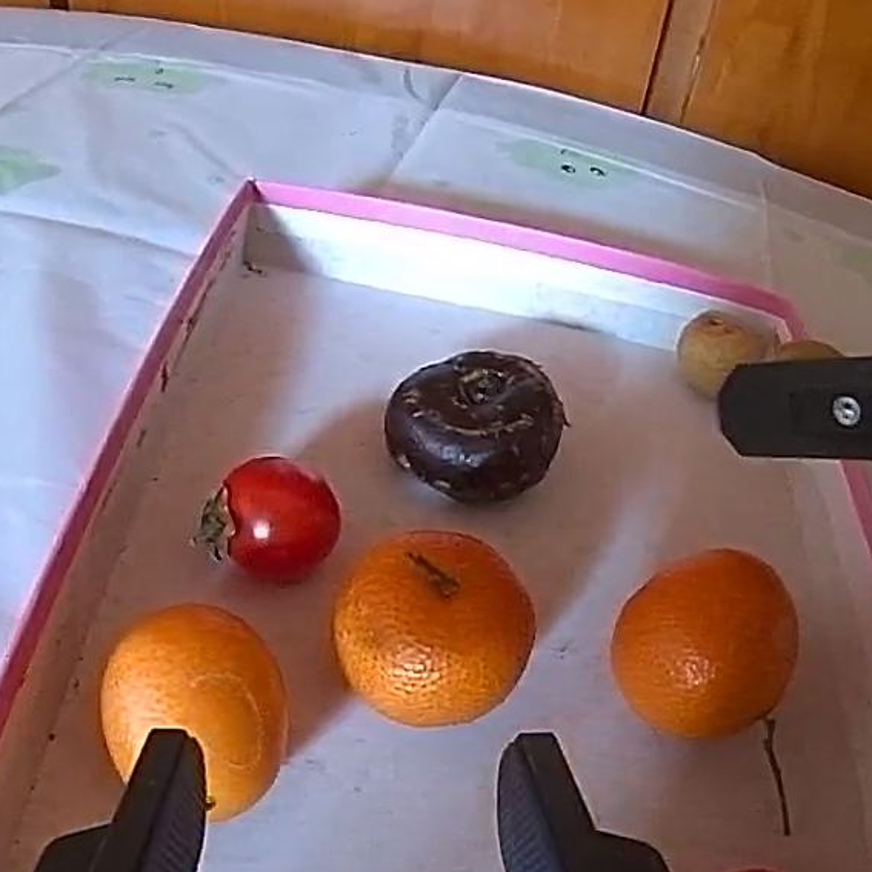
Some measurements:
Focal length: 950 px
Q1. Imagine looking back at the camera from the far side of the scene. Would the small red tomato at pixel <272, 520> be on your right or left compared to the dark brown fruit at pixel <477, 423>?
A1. Right

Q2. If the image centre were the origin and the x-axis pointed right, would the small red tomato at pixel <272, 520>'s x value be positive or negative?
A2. Negative

